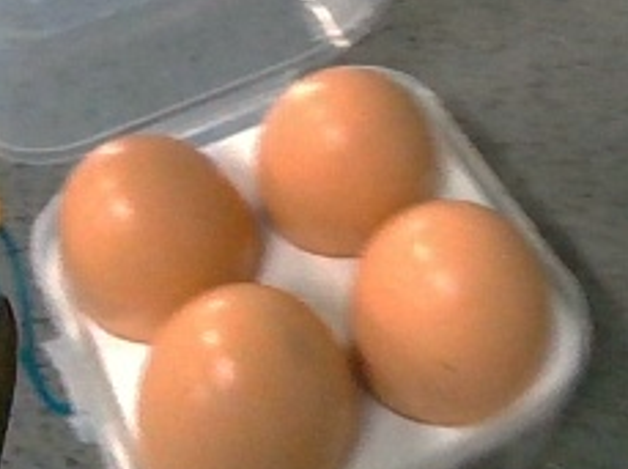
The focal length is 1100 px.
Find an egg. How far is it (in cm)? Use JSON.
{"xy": [157, 229], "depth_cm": 22.2}
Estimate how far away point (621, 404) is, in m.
0.250
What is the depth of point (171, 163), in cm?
23.1
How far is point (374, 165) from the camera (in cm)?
23.6
